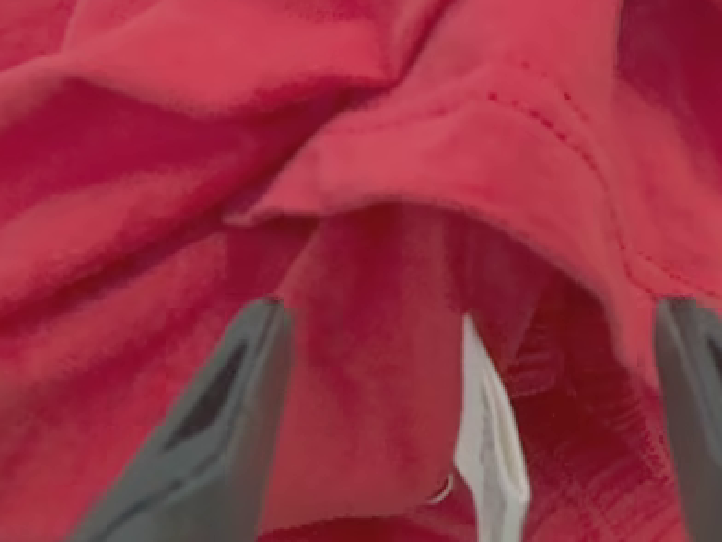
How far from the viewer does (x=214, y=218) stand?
5.16 inches

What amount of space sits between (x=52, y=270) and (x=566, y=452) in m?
0.080

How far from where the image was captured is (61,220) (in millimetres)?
133

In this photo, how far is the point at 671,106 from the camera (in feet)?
0.412

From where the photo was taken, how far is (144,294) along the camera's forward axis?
0.131 metres

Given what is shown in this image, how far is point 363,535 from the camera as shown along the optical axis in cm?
13.7

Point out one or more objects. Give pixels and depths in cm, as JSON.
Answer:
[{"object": "red garment", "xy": [314, 61], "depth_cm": 12.1}]

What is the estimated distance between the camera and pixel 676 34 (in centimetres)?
12.3

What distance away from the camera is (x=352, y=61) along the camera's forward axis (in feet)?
0.393

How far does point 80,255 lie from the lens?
0.424ft

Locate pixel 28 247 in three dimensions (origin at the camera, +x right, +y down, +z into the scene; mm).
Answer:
(-46, -3, 132)

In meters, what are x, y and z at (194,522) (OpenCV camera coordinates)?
(-0.015, 0.022, 0.081)
